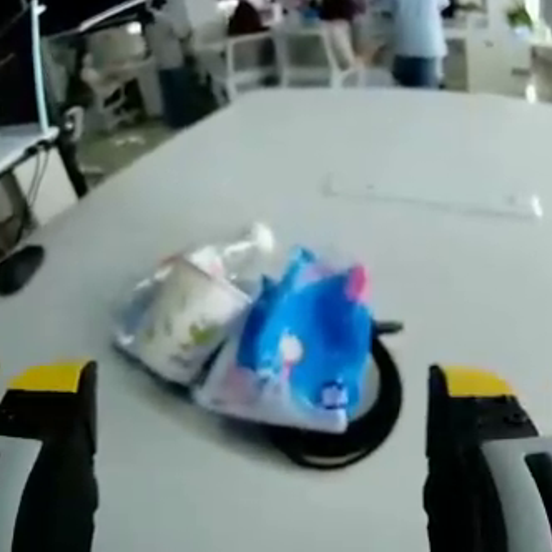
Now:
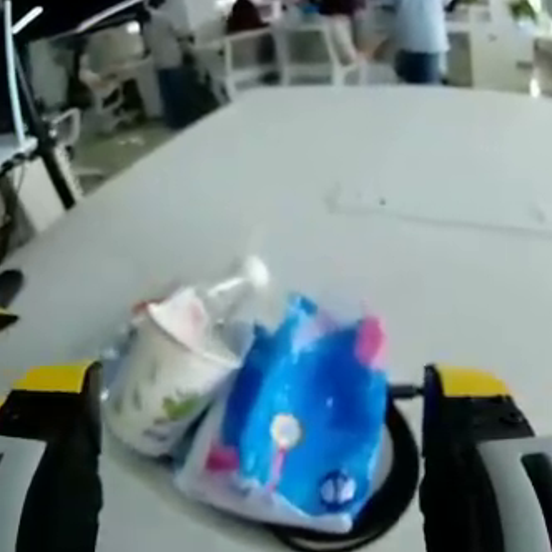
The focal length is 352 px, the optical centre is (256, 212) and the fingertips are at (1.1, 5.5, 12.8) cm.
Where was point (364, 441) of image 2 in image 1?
[354, 359]
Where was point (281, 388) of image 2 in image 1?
[286, 318]
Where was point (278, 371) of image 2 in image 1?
[283, 306]
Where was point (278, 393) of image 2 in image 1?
[283, 322]
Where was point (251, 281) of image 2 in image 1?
[258, 246]
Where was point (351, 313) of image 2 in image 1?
[343, 262]
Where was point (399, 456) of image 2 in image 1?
[385, 384]
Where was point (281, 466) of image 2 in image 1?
[288, 376]
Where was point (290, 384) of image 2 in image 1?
[293, 316]
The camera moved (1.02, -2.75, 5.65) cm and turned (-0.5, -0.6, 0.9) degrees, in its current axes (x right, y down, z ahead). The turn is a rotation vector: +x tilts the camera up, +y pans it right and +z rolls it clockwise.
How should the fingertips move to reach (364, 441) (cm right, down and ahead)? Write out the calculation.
In image 1: (354, 359)
Lens distortion: too large to triangulate
Estimated depth ≈ 14.6 cm
Right of the camera ≈ 5.6 cm
Down from the camera ≈ 11.7 cm
From the fingertips = (right, down, depth) - fingertips = (5.6, 11.7, 14.6) - (1.1, 5.5, 12.8) = (4.5, 6.2, 1.8) cm
Between the fingers? no
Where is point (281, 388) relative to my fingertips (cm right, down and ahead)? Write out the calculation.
In image 1: (286, 318)
Lens distortion: too large to triangulate
Estimated depth ≈ 17.3 cm
Right of the camera ≈ 1.4 cm
Down from the camera ≈ 9.5 cm
From the fingertips = (right, down, depth) - fingertips = (1.4, 9.5, 17.3) - (1.1, 5.5, 12.8) = (0.3, 4.0, 4.5) cm
Between the fingers? no
